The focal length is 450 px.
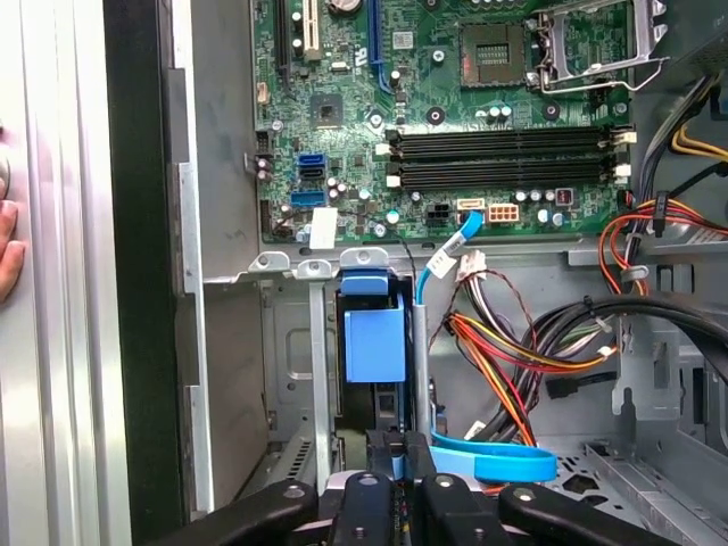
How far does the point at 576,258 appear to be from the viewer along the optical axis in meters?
0.30

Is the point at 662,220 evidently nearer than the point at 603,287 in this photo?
Yes

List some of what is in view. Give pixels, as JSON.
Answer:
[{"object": "cables", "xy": [512, 342]}]

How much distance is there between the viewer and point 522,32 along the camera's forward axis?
288 millimetres

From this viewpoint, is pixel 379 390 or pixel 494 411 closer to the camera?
pixel 379 390

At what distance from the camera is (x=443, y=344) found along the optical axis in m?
0.31

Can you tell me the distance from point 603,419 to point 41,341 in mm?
411

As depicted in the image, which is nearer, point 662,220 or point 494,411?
point 662,220

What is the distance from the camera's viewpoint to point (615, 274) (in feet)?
0.94

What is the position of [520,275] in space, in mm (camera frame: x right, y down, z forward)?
(107, -4, 305)

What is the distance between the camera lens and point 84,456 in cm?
33.6

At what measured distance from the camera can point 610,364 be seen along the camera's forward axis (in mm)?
300

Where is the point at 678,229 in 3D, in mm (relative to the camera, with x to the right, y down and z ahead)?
(182, -30, 256)

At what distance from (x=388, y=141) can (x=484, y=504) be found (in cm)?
23.9

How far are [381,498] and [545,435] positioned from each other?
0.25 m

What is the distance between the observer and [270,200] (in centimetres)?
30.0

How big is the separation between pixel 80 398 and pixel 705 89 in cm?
47.2

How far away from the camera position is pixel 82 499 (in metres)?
0.34
